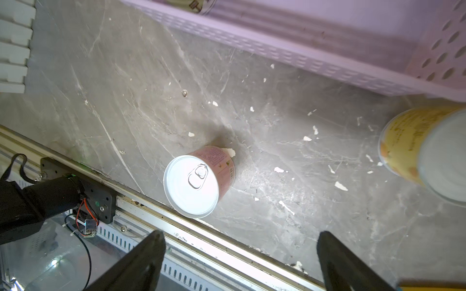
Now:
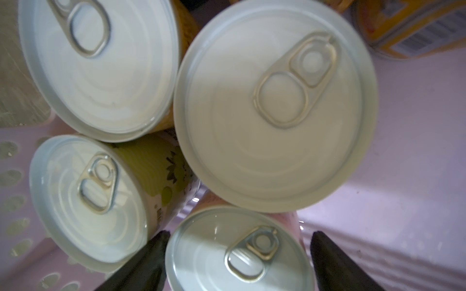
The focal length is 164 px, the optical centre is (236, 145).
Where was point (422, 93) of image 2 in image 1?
out of view
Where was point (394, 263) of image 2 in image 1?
[354, 41]
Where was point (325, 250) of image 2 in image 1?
on the gripper
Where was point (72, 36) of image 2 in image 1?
out of view
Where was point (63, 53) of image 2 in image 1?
out of view
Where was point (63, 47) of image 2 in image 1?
out of view
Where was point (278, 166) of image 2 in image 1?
out of view
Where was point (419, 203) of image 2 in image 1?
out of view
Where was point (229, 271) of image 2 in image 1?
out of view
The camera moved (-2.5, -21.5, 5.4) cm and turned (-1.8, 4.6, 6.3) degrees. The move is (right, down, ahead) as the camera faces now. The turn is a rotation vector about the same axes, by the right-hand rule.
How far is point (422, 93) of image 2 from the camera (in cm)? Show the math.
Match in image 1: out of view, so can't triangulate
Estimated depth: about 10.4 cm
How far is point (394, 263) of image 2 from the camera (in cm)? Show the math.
Match in image 1: (354, 41)
Lens distortion: small, but non-square pixels can throw off triangulation
Estimated depth: about 13.2 cm
